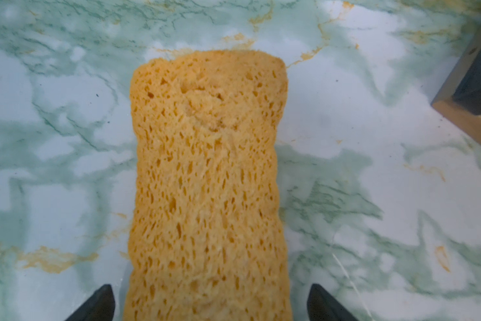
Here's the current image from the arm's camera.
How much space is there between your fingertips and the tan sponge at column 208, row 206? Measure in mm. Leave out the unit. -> 42
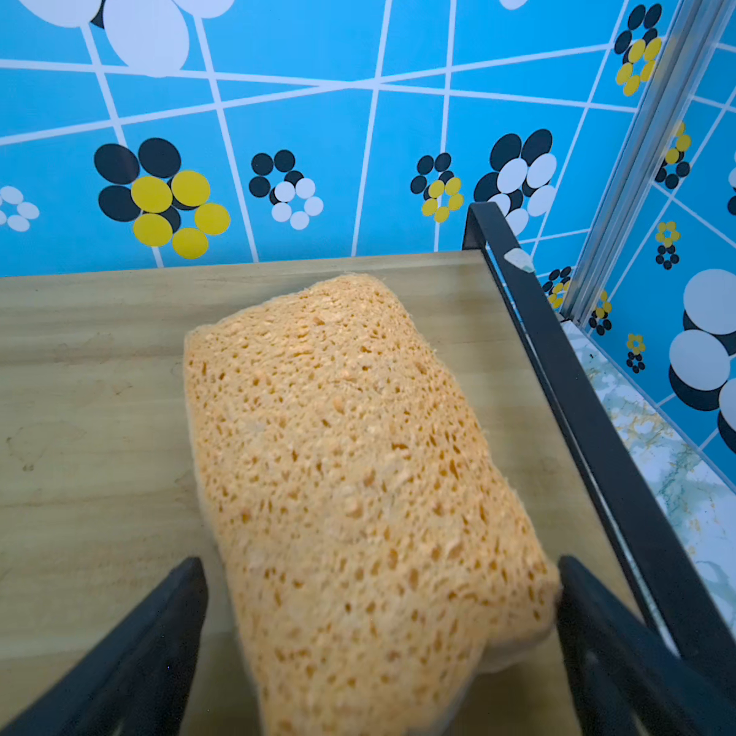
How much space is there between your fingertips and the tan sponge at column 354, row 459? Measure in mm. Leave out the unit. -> 26
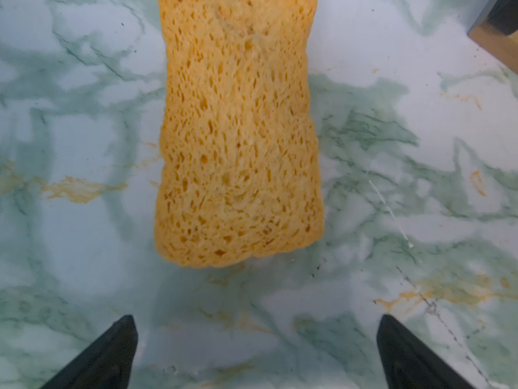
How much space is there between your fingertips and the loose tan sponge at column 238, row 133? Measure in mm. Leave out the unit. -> 69
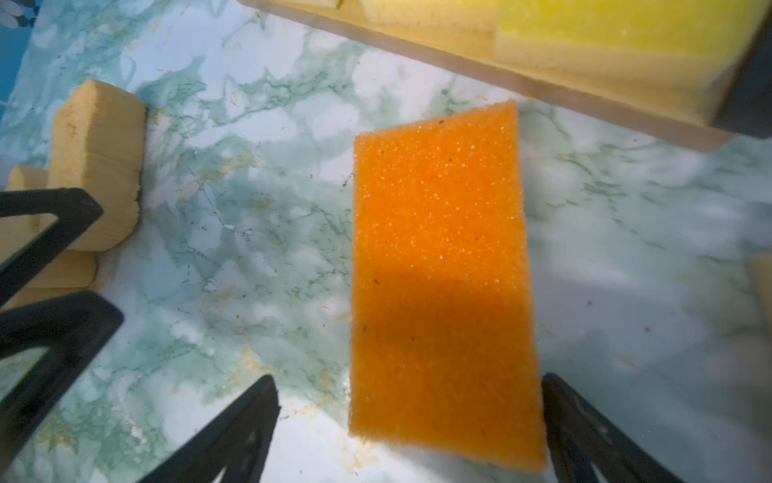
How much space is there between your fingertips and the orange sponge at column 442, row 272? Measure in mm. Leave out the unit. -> 40
